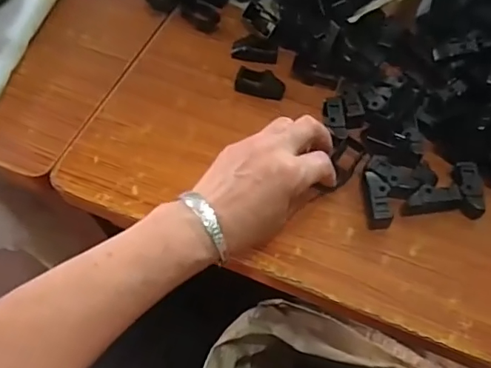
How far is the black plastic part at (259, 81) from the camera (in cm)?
51.6
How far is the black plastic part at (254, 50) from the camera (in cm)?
53.7
